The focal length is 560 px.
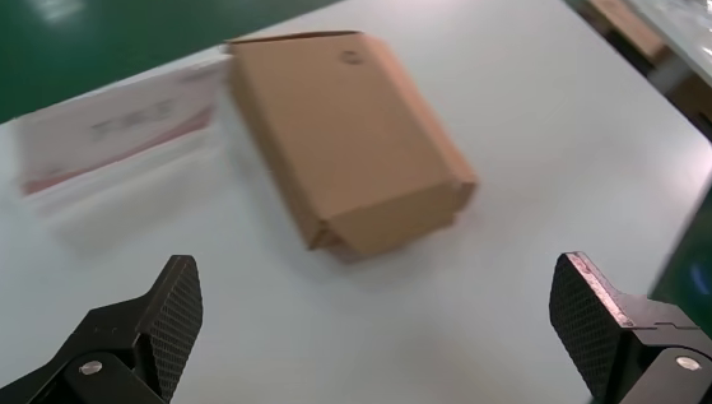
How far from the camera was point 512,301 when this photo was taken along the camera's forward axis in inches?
24.38

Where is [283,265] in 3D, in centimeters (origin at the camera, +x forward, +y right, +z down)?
(53.4, -7.1, 6.2)

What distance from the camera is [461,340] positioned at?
564mm

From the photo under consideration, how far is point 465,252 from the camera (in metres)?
0.634

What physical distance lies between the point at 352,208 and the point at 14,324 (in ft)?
0.962

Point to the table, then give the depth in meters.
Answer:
[364,362], 0.510 meters

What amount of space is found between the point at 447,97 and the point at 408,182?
27.4cm

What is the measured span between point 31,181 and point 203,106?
0.566ft

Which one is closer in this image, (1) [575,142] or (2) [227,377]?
(2) [227,377]

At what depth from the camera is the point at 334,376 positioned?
1.607 ft

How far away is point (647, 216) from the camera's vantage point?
80.3 cm

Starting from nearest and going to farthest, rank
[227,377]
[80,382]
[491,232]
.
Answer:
[80,382] → [227,377] → [491,232]

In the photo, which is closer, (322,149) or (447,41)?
(322,149)

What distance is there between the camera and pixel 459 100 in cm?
79.2

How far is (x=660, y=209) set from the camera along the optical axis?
82.3 centimetres

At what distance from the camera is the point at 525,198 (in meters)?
0.726

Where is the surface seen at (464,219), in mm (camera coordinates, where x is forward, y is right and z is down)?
(663, 127, 22)

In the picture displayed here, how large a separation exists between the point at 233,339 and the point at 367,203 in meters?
0.173
